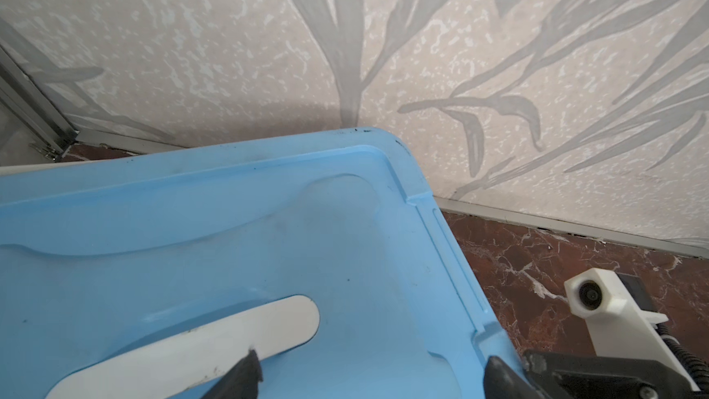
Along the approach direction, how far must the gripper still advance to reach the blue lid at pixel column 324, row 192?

approx. 13.7 centimeters

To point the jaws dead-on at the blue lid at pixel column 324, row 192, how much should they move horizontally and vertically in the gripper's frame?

left 3.3 centimeters; up 0.8 centimeters

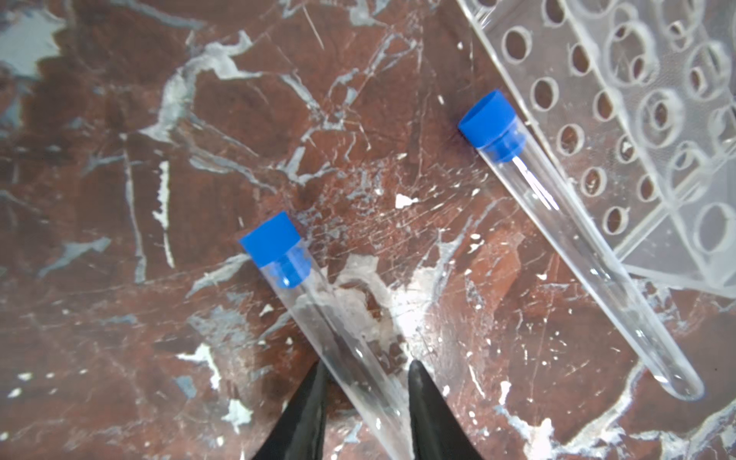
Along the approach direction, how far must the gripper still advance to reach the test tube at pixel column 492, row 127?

approx. 2.6 centimeters

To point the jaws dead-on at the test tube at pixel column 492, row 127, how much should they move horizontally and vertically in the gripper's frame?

right 4.1 centimeters; up 7.8 centimeters

